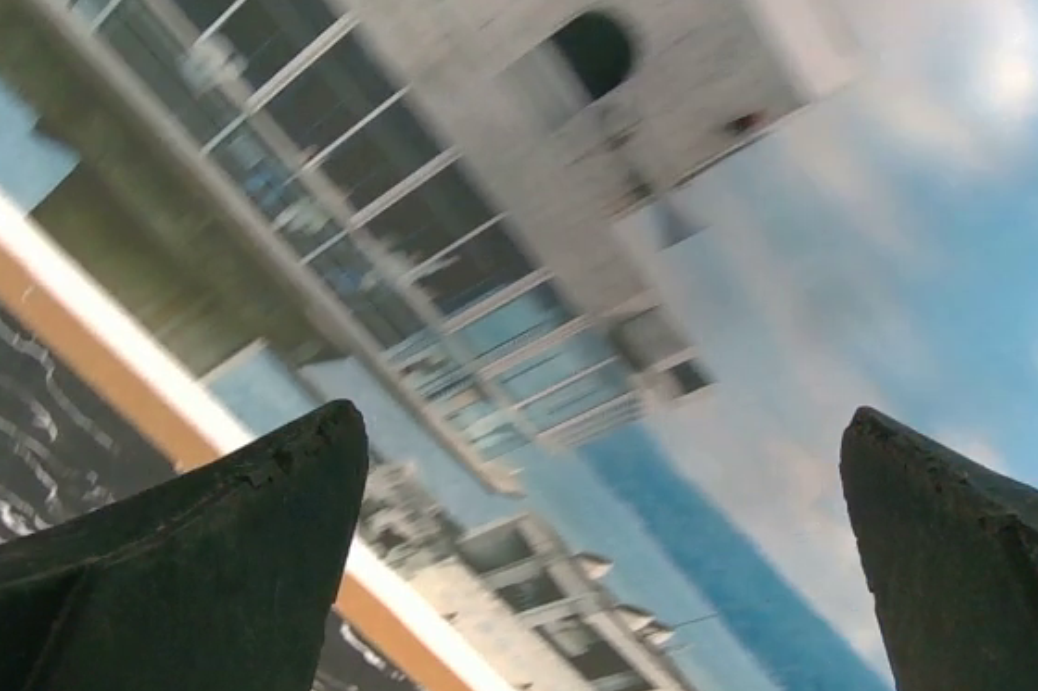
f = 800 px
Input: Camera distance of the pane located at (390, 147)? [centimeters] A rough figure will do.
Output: Approximately 19 cm.
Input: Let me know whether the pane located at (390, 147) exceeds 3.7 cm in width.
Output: no
